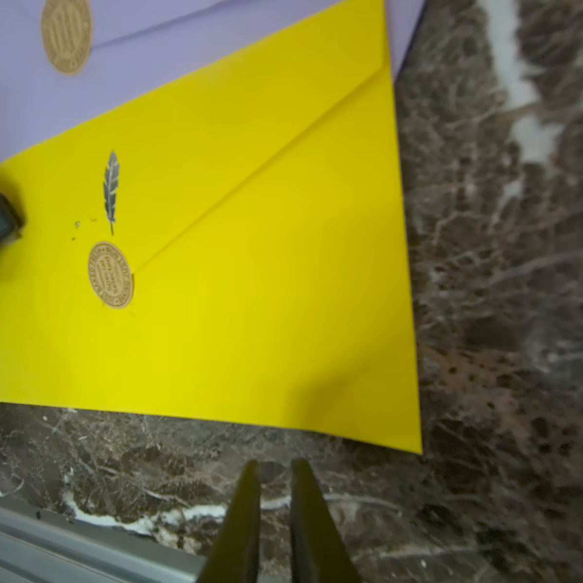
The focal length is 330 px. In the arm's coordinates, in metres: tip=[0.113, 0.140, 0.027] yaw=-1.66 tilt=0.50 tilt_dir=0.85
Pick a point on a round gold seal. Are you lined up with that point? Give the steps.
Round gold seal: pixel (112, 275)
Spot straight below the gripper: (299, 437)
Error right in the image ≈ -0.078 m
Error up in the image ≈ 0.050 m
Image right, in the arm's axes = (cos(yaw), sin(yaw)) = (cos(-1.66), sin(-1.66)) = (-0.089, -0.996)
Image up, in the arm's axes = (-sin(yaw), cos(yaw)) = (0.996, -0.089)
Move = error right · image right + error up · image up = -0.078 · (-0.089, -0.996) + 0.050 · (0.996, -0.089) = (0.057, 0.073) m
Goal = tip + move = (0.113, 0.140) + (0.057, 0.073) = (0.170, 0.213) m
Length of the move = √(0.057² + 0.073²) = 0.093 m
Lined up (within 0.02 m)? 0.093 ≥ 0.02, so no
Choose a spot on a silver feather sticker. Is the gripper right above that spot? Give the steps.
Silver feather sticker: pixel (112, 193)
Spot straight below the gripper: (299, 437)
Error right in the image ≈ -0.072 m
Error up in the image ≈ 0.080 m
Image right, in the arm's axes = (cos(yaw), sin(yaw)) = (cos(-1.66), sin(-1.66)) = (-0.089, -0.996)
Image up, in the arm's axes = (-sin(yaw), cos(yaw)) = (0.996, -0.089)
Move = error right · image right + error up · image up = -0.072 · (-0.089, -0.996) + 0.080 · (0.996, -0.089) = (0.086, 0.065) m
Goal = tip + move = (0.113, 0.140) + (0.086, 0.065) = (0.199, 0.205) m
Length of the move = √(0.086² + 0.065²) = 0.108 m
Lined up (within 0.02 m)? 0.108 ≥ 0.02, so no
